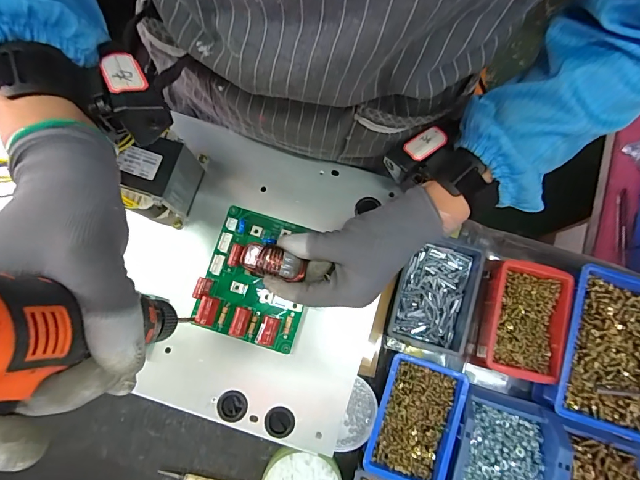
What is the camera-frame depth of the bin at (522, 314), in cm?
52.0
